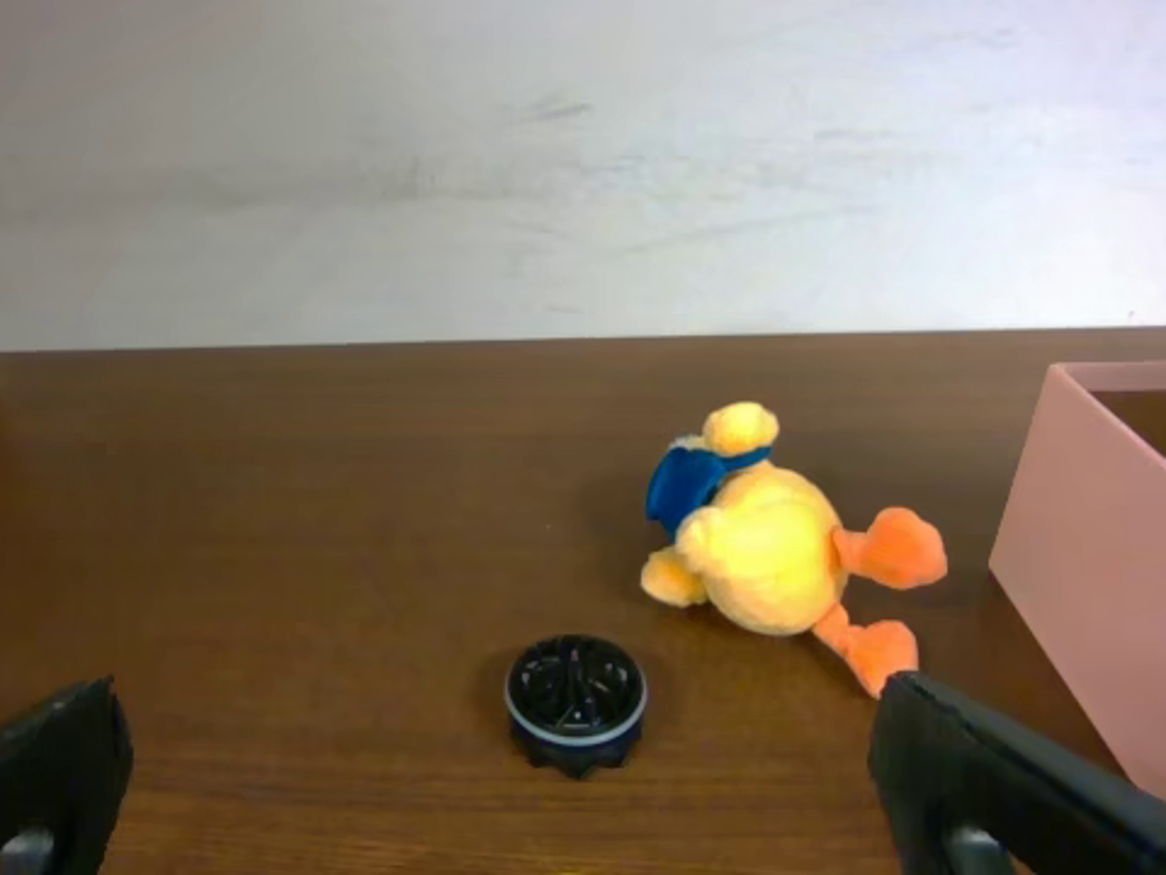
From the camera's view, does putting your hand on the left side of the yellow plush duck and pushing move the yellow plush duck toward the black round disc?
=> no
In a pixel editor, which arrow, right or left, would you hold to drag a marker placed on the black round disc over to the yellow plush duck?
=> right
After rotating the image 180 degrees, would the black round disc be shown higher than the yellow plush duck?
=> yes
